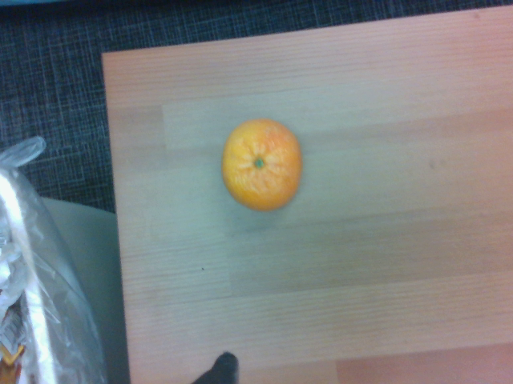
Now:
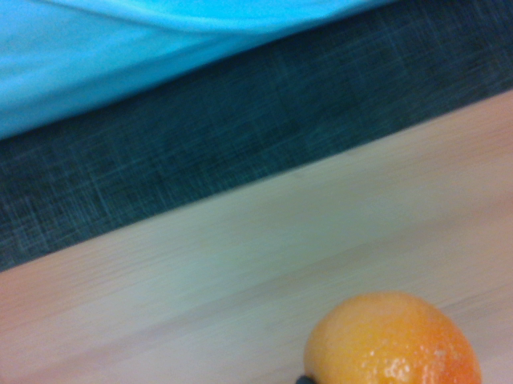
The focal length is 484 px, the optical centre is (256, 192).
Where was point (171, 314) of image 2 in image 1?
[321, 130]
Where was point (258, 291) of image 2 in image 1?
[410, 128]
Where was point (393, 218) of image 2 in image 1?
out of view
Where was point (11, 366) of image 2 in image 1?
[166, 140]
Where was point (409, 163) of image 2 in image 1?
out of view
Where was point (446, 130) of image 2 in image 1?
out of view
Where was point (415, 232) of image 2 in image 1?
out of view
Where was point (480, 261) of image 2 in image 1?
out of view
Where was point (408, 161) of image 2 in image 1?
out of view
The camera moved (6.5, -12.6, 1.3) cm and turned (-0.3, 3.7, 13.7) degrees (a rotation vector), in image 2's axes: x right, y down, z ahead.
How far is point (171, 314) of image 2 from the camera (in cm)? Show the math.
Same point in image 1: (321, 130)
Lens distortion: small
Without the rotation = (321, 130) rotated by (0.3, -3.7, -13.7) degrees = (273, 118)
Parallax in y = 118 - 314 = -196 px
Pixels from centre = 118 - 192 = -74 px
Depth = (focal length * move down - pixels from centre * move ahead) / parallax = (484 * (-12.6) - (-74) * 1.3) / (-196) = (-6098.4 - (-96.2)) / (-196) = -6002.2 / (-196) = 30.6 cm
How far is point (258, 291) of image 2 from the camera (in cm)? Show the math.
Same point in image 1: (410, 128)
Lens distortion: small
Without the rotation = (410, 128) rotated by (0.3, -3.7, -13.7) degrees = (357, 96)
Parallax in y = 96 - 291 = -195 px
Pixels from centre = 96 - 192 = -96 px
Depth = (focal length * move down - pixels from centre * move ahead) / parallax = (484 * (-12.6) - (-96) * 1.3) / (-195) = (-6098.4 - (-124.8)) / (-195) = -5973.6 / (-195) = 30.6 cm
